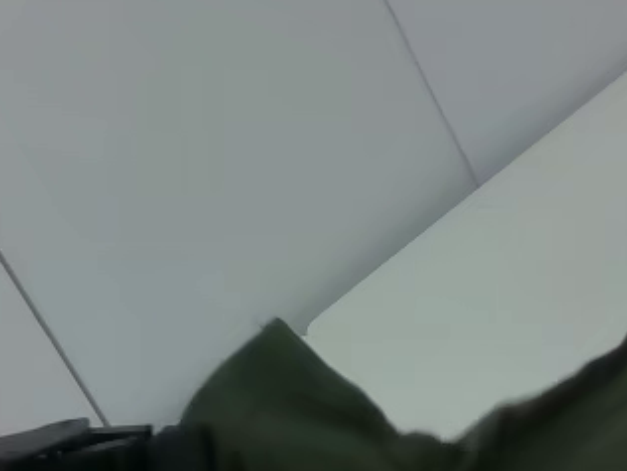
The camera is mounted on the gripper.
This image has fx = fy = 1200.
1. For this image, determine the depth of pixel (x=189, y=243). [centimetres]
Looks like 90.3 centimeters.
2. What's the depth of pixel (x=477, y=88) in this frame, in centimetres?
Looks like 104.2 centimeters.
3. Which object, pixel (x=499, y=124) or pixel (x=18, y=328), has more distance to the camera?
Pixel (x=499, y=124).
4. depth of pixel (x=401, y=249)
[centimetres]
100.5 centimeters or so.
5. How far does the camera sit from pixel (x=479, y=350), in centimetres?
70.8 centimeters, roughly.
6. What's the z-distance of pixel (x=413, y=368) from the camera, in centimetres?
It's roughly 73.6 centimeters from the lens.
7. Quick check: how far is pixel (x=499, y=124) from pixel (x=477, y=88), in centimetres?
That's roughly 3.8 centimeters.
